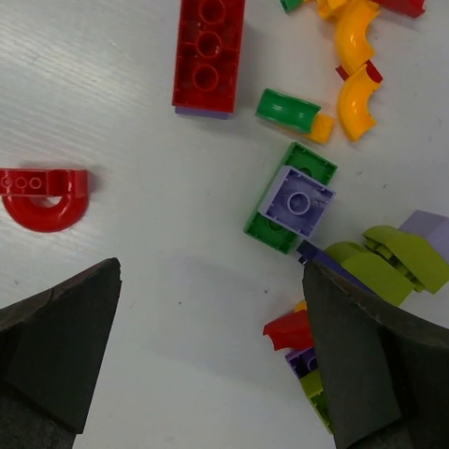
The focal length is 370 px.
Question: When the green lego seen at (406, 250) is spotted before the small purple lego seen at (302, 360) during a straight side-to-side glance across the photo, toward which side, left or right, is the glance moving?
Answer: left

Question: To stack the small purple lego seen at (302, 360) on top of the green lego seen at (406, 250), which way across the picture must the small purple lego seen at (302, 360) be moved, right or left?
Answer: right

Question: If y increases upward from the bottom of the image, is the y of the green lego seen at (406, 250) minus the y of the small purple lego seen at (302, 360) positive or negative?
Answer: positive

Question: Viewed upside down, would the green lego seen at (406, 250) look higher in the photo than the small purple lego seen at (302, 360)?
Answer: no

Question: If the image were mistakenly rotated a full 360 degrees, which side of centre would the purple brick seen at (441, 233) land on, right or left?
Answer: right

